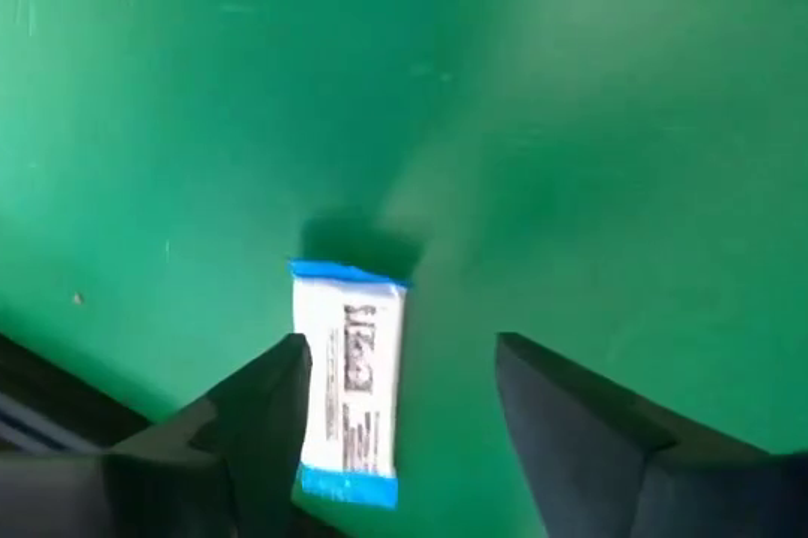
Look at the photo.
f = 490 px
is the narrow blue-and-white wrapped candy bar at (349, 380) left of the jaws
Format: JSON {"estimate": true}
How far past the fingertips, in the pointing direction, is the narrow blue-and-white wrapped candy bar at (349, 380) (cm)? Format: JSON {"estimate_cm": 2.6}
